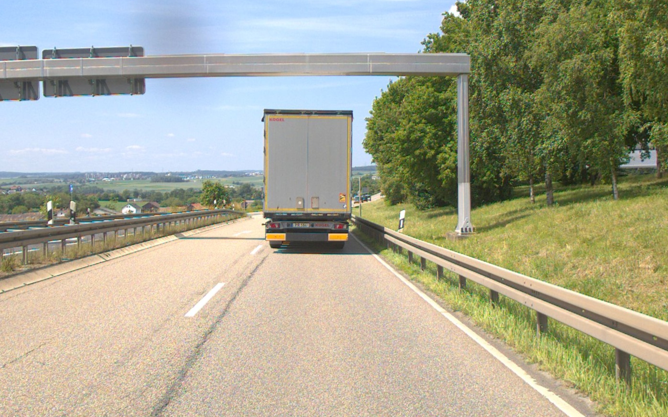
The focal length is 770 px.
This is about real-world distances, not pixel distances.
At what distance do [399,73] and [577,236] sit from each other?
10.3m

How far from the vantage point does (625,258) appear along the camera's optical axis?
15.6 m

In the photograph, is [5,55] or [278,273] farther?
[5,55]

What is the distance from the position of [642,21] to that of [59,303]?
15335 millimetres

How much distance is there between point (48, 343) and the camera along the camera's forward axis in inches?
330

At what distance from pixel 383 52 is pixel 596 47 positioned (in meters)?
7.34

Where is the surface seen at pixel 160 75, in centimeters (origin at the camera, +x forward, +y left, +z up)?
(2831, 641, 468)

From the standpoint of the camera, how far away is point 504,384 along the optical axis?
6.58 m

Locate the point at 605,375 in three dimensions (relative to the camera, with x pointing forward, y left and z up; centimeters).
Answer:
(629, -218, -128)

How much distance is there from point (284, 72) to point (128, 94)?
637 cm

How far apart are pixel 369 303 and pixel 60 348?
5.08 meters

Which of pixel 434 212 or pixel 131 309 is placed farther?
pixel 434 212

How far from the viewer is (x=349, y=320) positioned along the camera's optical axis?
10.1m

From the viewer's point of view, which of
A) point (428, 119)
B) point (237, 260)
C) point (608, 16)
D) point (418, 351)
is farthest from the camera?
point (428, 119)

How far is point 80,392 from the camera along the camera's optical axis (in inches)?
245

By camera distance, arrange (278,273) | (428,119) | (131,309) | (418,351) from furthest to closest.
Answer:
1. (428,119)
2. (278,273)
3. (131,309)
4. (418,351)

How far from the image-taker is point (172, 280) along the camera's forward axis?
49.0 feet

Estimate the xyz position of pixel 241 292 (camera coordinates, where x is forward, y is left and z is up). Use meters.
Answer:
(13.05, 1.57, -1.37)

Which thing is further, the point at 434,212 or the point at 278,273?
the point at 434,212

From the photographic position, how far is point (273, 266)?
1808cm

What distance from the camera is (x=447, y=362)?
7.51m

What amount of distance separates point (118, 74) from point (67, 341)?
2140cm

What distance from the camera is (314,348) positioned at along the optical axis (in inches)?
322
